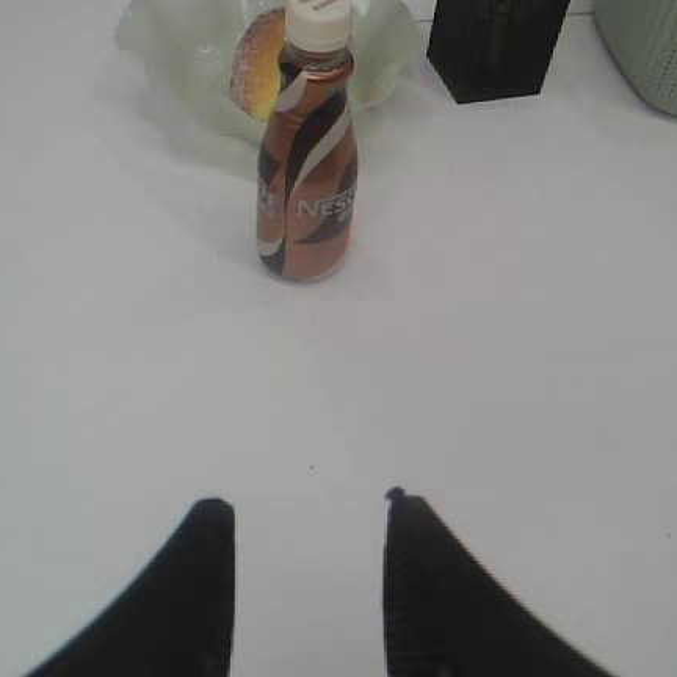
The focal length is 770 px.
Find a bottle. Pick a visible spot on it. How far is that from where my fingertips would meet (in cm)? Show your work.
Where the fingertips would meet: pixel (310, 553), depth ~ 12.0 cm
Bottle: pixel (306, 181), depth ~ 41.7 cm
Forward = object depth - fingertip depth = 41.7 - 12.0 = 29.7 cm
Right of the fingertips ~ 0.3 cm
Down from the fingertips ~ -12.3 cm
Total distance = sqrt(forward**2 + right**2 + down**2) = sqrt(29.7**2 + 0.3**2 + (-12.3)**2) = 32.1 cm
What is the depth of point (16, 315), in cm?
45.2
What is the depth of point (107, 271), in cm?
47.7
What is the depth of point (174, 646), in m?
0.08
